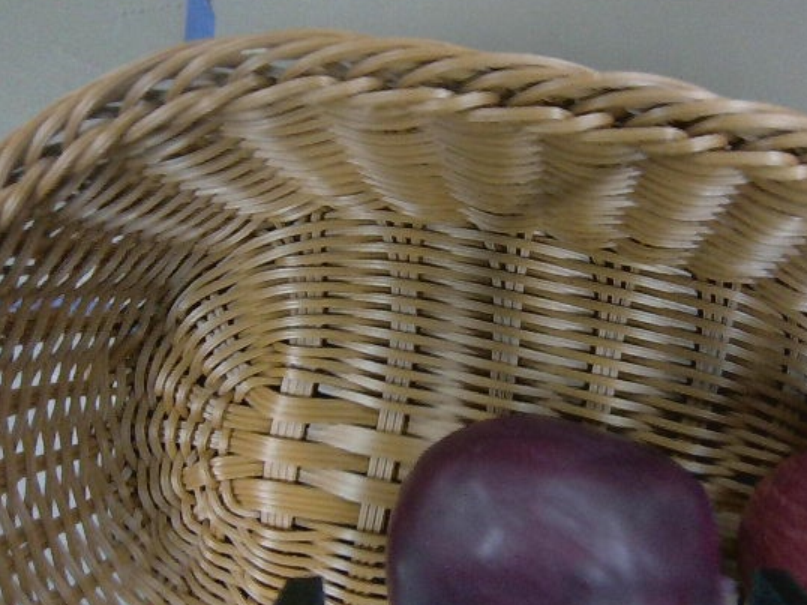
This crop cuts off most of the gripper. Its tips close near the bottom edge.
How far into the scene is the maroon apple @ column 554, row 581, counting from the camera? No need to be exact. Use a full sentence.

The depth of the maroon apple @ column 554, row 581 is 167 millimetres.

Sideways, where's the maroon apple @ column 554, row 581 compared to the fingertips? No need to be exact. Use a full sentence.

The lateral shift required before the jaws line up with the maroon apple @ column 554, row 581 is 6 millimetres to the right.

